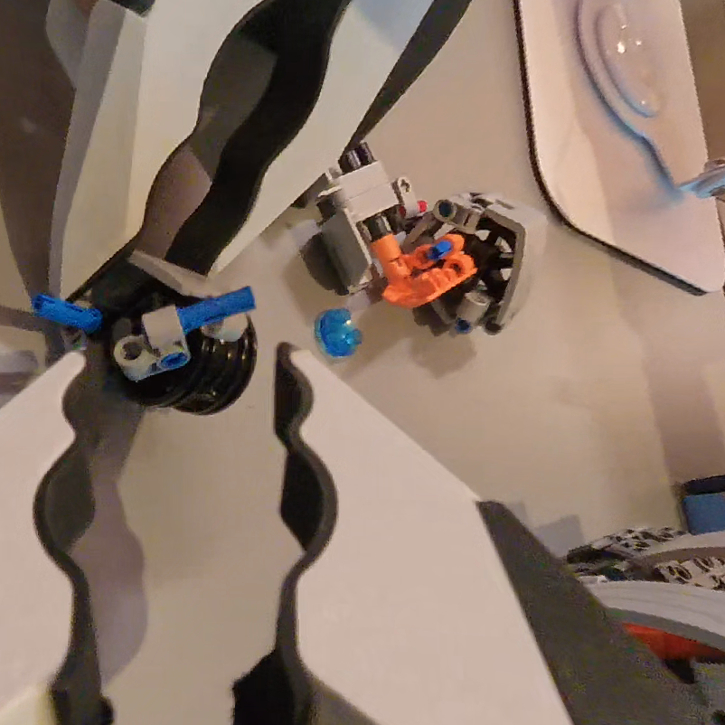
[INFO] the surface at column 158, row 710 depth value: 16.4 cm
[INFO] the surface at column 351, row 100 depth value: 18.6 cm
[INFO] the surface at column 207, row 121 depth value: 19.5 cm
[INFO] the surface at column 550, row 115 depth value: 37.8 cm
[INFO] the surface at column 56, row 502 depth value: 9.0 cm
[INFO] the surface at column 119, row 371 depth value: 16.9 cm
